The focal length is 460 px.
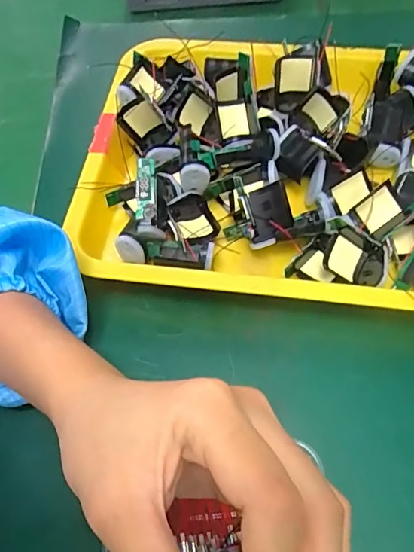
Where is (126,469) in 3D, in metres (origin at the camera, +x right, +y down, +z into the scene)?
(-0.027, 0.066, 0.145)

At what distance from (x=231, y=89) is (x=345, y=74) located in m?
0.106

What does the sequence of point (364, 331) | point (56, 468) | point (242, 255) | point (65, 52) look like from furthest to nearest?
point (65, 52) > point (242, 255) > point (364, 331) > point (56, 468)

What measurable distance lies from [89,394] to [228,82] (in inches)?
12.74

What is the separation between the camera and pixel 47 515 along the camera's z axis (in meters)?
0.272

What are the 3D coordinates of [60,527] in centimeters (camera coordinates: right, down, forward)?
(-9.3, 16.0, 26.8)

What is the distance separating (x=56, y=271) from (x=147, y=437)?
17.8 cm

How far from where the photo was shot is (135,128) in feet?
1.340

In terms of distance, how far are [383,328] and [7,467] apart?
276 mm

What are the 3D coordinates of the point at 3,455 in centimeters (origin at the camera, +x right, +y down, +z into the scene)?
(-13.6, 12.1, 28.8)

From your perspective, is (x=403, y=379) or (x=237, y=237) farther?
(x=237, y=237)

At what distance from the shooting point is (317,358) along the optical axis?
314mm

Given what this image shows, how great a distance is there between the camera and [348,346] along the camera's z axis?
319mm

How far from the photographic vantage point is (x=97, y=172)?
1.239ft

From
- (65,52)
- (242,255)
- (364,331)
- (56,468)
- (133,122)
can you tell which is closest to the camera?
(56,468)

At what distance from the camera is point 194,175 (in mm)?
360

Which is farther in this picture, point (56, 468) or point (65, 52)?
point (65, 52)

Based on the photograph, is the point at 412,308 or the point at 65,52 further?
the point at 65,52

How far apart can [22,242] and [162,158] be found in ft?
0.480

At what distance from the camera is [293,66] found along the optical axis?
41.3 cm

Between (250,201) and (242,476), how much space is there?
23.9 cm

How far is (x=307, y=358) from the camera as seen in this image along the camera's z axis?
314 mm

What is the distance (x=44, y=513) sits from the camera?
0.272 m
